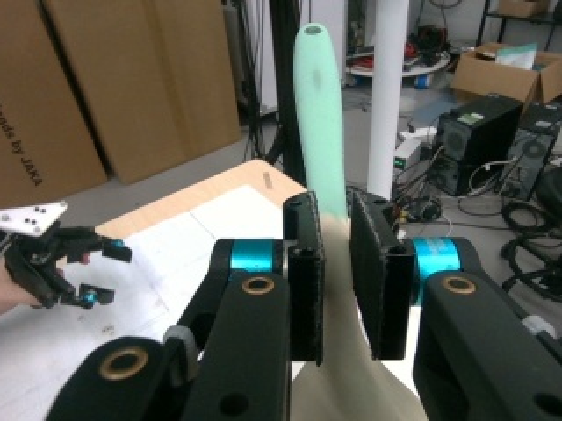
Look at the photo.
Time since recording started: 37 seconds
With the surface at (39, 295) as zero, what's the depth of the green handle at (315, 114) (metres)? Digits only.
-0.3

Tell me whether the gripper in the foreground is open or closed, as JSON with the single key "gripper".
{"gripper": "closed"}

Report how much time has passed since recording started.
37 seconds have passed since recording started.

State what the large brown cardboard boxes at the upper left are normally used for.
They are normally used for packing, shipping and storing goods.

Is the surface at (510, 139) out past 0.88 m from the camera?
yes

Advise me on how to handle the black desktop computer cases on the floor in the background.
Unplug the cables first, then lift each case from underneath with a firm grip.

